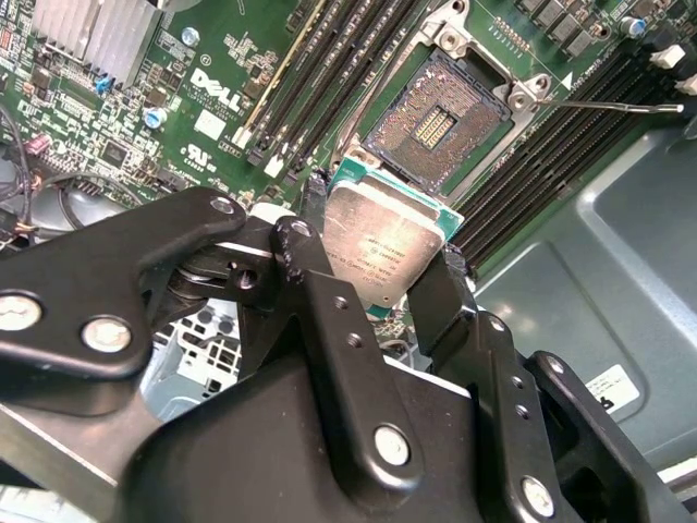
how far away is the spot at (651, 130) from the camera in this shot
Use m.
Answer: 0.223 metres
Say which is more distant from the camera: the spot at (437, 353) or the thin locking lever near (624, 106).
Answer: the thin locking lever near (624, 106)
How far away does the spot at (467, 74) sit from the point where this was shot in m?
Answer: 0.206 metres
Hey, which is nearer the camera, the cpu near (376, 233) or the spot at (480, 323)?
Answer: the spot at (480, 323)
